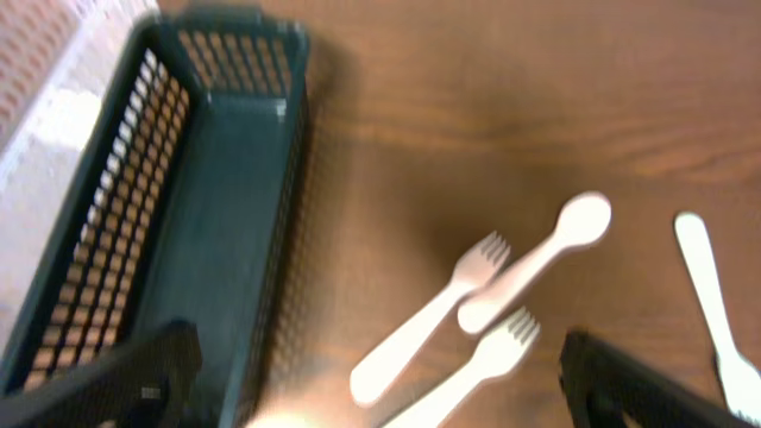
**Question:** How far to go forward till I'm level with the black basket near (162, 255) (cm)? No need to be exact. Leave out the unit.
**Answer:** 19

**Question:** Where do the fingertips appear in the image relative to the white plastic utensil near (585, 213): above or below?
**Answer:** below

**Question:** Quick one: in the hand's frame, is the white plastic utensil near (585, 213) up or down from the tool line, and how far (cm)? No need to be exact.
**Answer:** 6 down

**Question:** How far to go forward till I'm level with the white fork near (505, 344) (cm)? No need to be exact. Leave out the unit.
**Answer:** 15

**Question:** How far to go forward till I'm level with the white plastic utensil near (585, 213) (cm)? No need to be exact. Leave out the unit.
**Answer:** 22

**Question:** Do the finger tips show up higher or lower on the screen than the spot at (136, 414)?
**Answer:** higher

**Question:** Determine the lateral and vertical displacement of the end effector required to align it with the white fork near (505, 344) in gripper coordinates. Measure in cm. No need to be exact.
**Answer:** 9 to the right / 13 down

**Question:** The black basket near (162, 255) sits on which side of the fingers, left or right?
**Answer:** left

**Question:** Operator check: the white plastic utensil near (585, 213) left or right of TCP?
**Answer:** right

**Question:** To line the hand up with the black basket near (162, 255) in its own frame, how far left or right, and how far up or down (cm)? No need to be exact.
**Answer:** 17 to the left / 9 down

